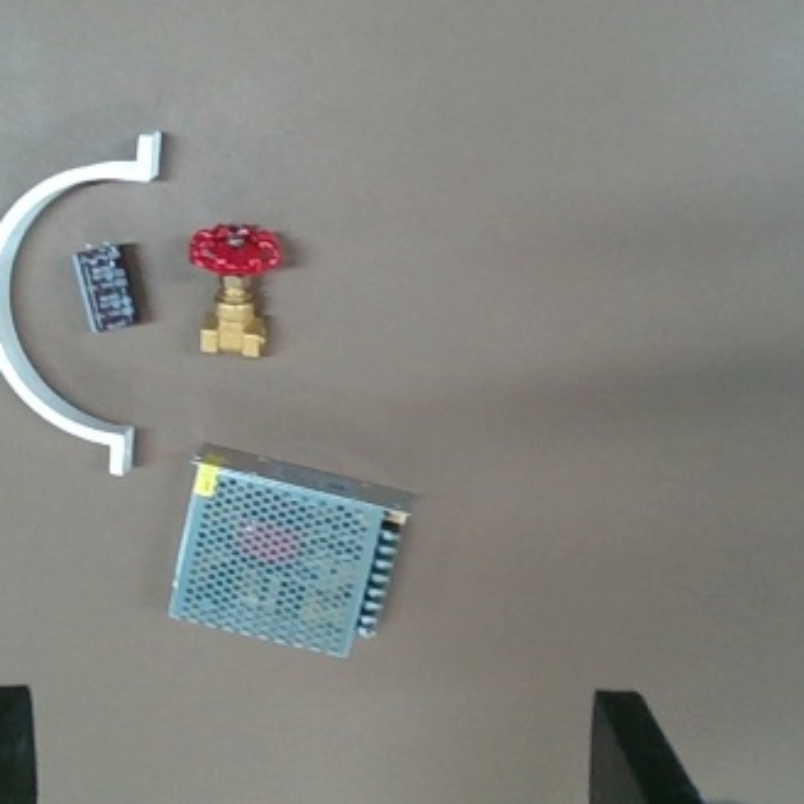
### What move do the gripper fingers need, in their own frame, to reach the red valve?
Left by 67 mm, up by 104 mm, forward by 364 mm

